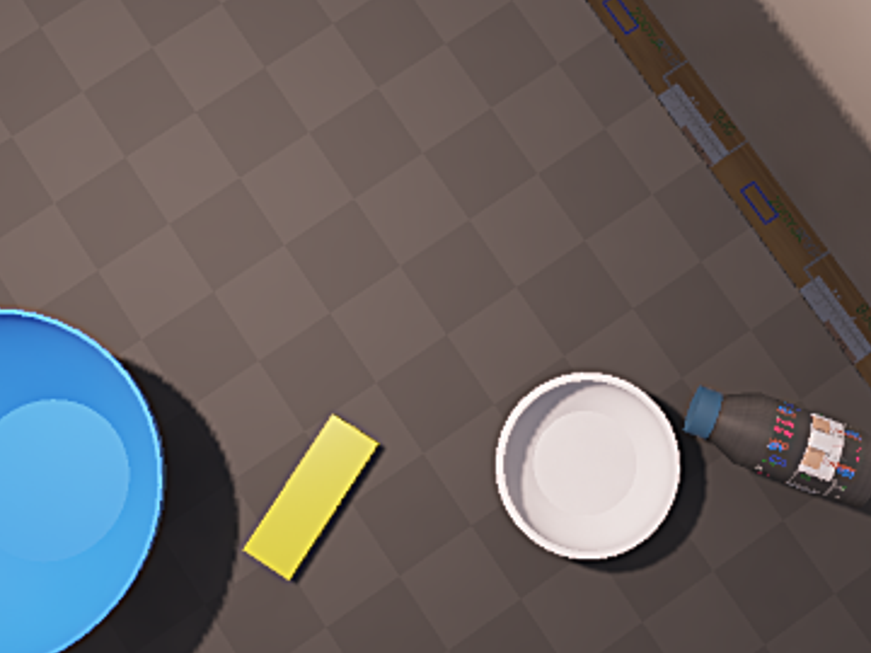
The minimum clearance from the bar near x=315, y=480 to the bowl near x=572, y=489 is 7.6 centimeters.
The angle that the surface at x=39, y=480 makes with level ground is 0 degrees.
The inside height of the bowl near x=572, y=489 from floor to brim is 2.5 centimeters.
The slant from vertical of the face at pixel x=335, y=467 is 90 degrees.
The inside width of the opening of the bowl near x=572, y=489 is 10.2 centimeters.
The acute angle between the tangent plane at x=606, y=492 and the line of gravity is 90 degrees.
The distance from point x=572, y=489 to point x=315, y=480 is 16.0 centimeters.
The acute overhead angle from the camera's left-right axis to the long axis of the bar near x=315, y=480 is 57 degrees.
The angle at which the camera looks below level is 82 degrees.
